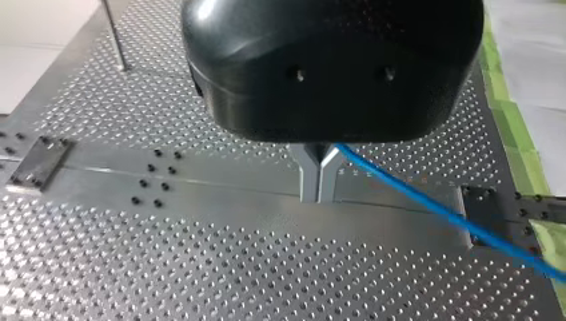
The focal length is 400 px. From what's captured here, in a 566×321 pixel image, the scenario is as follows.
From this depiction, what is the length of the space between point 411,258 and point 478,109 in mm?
343

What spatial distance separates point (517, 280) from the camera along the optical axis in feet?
1.645

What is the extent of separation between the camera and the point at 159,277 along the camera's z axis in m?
0.481

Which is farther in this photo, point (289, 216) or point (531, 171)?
point (531, 171)

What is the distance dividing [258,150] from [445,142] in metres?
0.299

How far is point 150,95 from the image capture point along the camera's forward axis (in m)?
0.692

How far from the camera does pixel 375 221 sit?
54.8cm

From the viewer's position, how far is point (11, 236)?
1.655 feet

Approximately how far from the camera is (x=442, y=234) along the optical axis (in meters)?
0.539

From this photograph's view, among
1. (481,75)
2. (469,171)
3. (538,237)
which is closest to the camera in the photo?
(538,237)

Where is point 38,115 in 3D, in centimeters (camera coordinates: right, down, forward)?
(-39.6, -9.1, 64.6)

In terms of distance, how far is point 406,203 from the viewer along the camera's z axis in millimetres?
570

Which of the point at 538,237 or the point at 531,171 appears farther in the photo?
the point at 531,171

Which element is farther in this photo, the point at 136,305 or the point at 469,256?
the point at 469,256

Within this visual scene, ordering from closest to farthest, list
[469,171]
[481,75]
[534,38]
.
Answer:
1. [469,171]
2. [481,75]
3. [534,38]

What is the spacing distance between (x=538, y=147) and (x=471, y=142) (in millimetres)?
107

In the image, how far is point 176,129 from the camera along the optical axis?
2.112 feet

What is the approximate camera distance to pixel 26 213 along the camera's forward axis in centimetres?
52.7

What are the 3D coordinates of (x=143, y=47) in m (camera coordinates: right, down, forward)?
(-0.277, -0.242, 0.783)

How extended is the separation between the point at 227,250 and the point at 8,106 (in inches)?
62.82

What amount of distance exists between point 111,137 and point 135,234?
0.620ft

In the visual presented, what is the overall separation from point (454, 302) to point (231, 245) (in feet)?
0.904

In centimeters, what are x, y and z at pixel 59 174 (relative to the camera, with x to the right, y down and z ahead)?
(-32.0, 0.2, 57.1)
